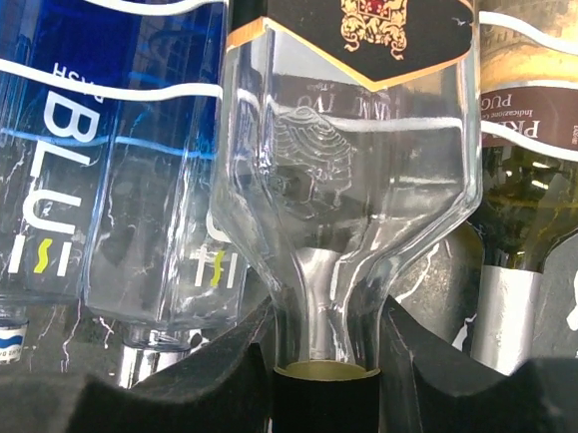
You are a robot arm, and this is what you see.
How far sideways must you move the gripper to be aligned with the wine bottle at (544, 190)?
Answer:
right by 0.099 m
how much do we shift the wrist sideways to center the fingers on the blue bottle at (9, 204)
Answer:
left by 0.153 m
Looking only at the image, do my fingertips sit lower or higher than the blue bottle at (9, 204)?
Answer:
lower
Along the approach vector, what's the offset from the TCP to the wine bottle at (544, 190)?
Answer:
0.063 m
